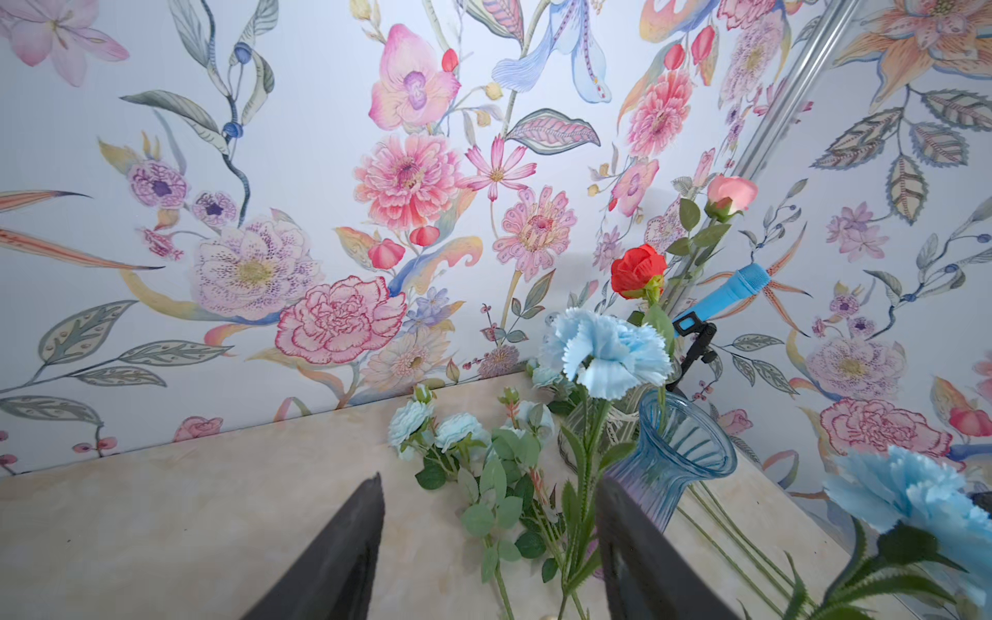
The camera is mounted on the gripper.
Along the image's vertical axis, the vase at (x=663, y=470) is displaced from the red rose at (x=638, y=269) in this direction: down.
To come in line with the gripper, the red rose has to travel across the image to the left.
From the camera's view, the hand is located, with respect to the vase, on the left.
